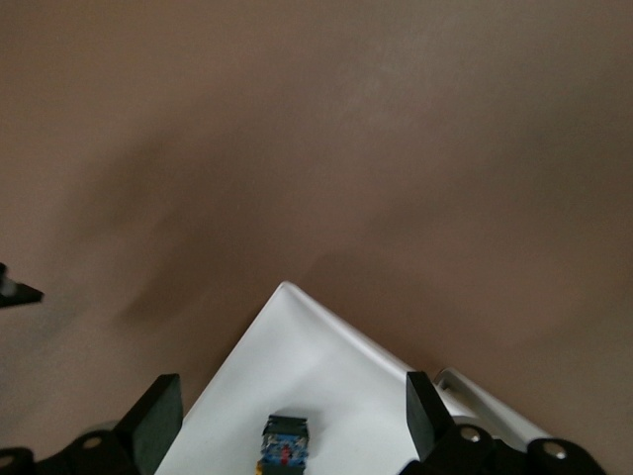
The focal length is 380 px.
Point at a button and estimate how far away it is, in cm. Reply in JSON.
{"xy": [286, 443], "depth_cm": 35.2}
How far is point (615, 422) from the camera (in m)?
0.41
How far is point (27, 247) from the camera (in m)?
0.36
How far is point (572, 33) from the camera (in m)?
0.38
